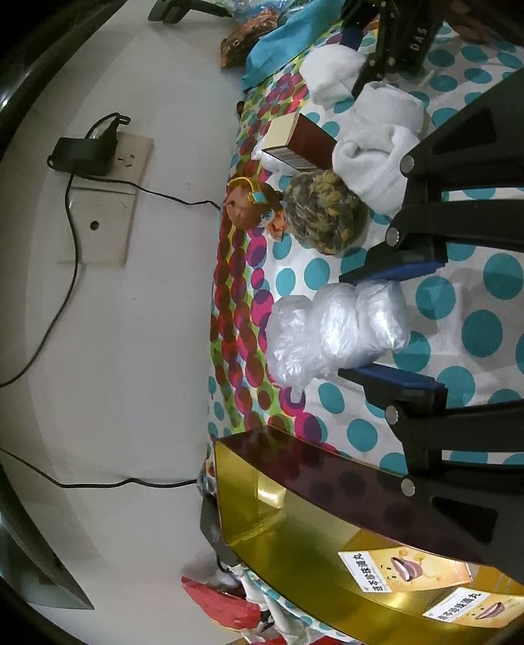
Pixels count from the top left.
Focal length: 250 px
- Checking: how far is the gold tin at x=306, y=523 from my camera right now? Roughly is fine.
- ~179 mm
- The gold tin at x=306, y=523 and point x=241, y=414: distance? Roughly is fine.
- ~136 mm
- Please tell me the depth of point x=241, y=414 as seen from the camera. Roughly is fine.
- ~256 mm
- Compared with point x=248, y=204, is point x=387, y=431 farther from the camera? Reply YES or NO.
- NO
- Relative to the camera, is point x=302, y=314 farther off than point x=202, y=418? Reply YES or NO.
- NO
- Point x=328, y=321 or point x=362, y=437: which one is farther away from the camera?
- point x=362, y=437
